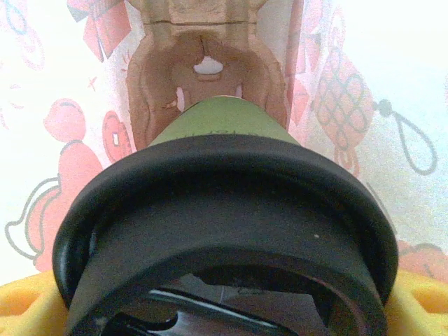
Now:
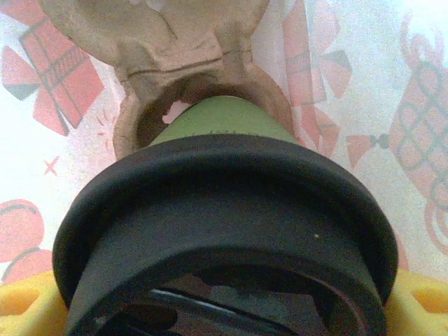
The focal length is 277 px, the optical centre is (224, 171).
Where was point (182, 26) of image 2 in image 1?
out of view
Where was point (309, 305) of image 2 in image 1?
on the gripper
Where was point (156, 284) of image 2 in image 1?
on the gripper
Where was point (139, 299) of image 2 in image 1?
on the gripper
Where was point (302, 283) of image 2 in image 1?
on the gripper
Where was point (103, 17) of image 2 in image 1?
out of view
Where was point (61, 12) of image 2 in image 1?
out of view
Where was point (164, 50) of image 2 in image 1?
out of view
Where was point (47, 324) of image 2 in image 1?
on the gripper
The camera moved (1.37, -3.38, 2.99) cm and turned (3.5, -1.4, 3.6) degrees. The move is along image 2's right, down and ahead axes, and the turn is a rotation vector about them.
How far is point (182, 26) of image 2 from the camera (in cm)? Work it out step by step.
In image 1: out of view, so can't triangulate
Depth by eye ≈ 12.9 cm
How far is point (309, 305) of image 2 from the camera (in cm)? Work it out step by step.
In image 1: it moves with the camera, so can't triangulate
Depth by eye ≈ 7.2 cm
